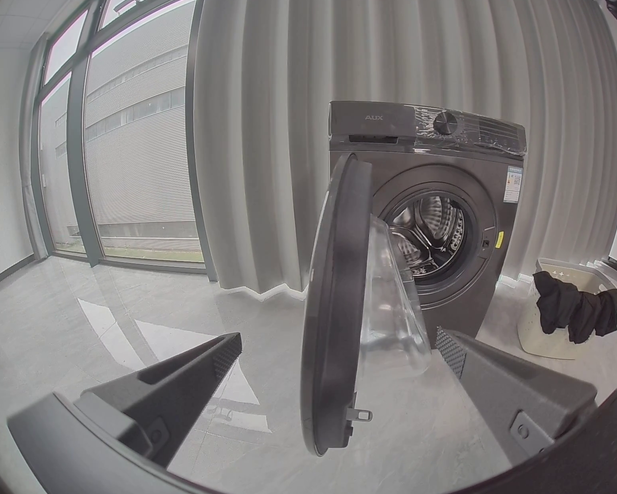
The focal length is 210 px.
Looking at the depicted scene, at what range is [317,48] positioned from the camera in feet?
2.150

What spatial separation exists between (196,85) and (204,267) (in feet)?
3.562

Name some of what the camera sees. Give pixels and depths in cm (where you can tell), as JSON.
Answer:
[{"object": "door", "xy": [343, 308], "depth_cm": 14.9}, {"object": "tall window", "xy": [127, 132]}, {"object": "machine", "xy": [430, 203], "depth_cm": 75.0}]

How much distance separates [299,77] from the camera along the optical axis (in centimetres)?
71.3

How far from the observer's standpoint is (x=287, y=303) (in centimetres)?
106.5

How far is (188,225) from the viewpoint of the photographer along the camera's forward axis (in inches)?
53.51

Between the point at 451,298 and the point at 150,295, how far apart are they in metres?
1.573

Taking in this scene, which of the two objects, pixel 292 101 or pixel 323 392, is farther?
pixel 292 101

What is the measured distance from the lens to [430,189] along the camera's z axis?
46.8cm

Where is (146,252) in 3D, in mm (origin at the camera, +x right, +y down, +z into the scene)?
(-1375, 68, 1535)

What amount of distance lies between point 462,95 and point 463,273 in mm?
798

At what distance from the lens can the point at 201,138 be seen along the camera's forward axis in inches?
33.28

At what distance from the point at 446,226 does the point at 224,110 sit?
1137 millimetres

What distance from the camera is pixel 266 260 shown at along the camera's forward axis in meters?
1.066

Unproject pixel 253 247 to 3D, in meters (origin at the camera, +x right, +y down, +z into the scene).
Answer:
(-0.270, 0.006, 1.015)

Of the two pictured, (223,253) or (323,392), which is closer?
(323,392)

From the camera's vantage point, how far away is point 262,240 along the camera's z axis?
1024 mm

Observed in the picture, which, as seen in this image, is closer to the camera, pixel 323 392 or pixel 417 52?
pixel 323 392
